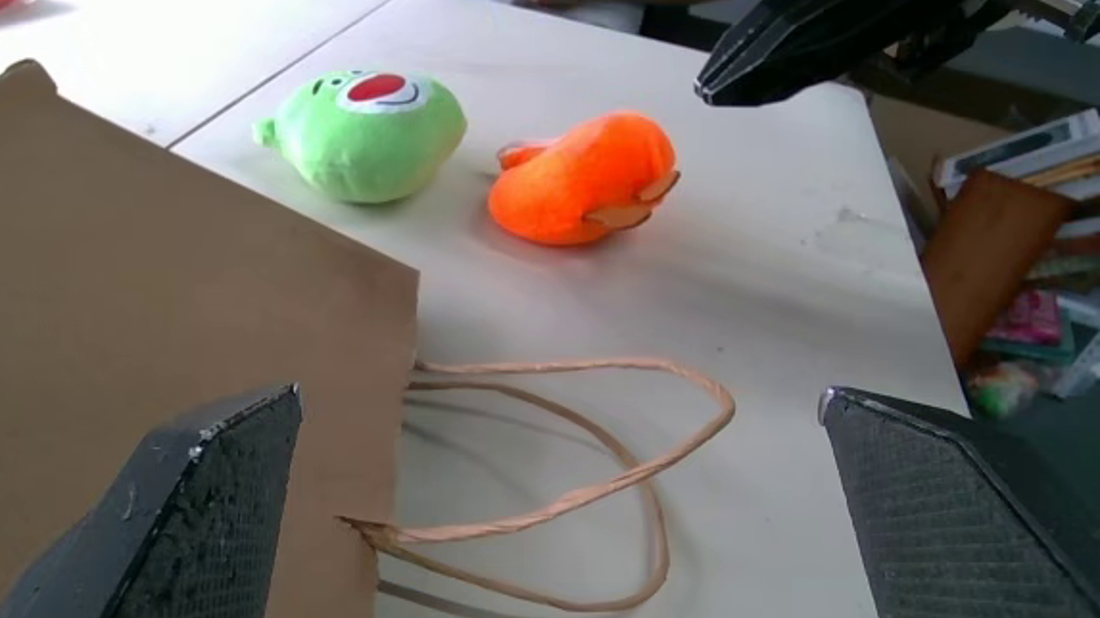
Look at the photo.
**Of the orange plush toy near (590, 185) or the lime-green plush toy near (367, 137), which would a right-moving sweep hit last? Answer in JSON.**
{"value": "the orange plush toy"}

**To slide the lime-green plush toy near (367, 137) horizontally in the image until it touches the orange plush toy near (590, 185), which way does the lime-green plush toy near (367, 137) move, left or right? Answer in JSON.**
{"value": "right"}

